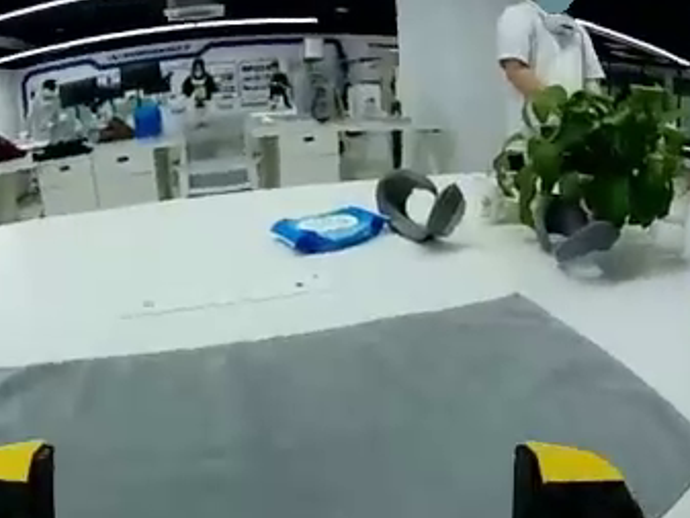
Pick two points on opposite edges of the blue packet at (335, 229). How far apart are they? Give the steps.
True size ~ 18.3 cm
Opposite edges: (281, 240), (384, 220)
Apparent size = sqrt((384 - 281)**2 + (240 - 220)**2) = 105 px
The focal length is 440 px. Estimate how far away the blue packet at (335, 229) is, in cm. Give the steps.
Distance from the camera = focal length * true size / apparent size = 440 * 18.3 / 105 = 76.7 cm
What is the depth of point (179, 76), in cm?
555.1
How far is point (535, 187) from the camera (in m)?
0.663
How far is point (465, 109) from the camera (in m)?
2.970
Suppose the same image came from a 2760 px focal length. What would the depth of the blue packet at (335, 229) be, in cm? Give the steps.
Distance from the camera = focal length * true size / apparent size = 2760 * 18.3 / 105 = 481.0 cm
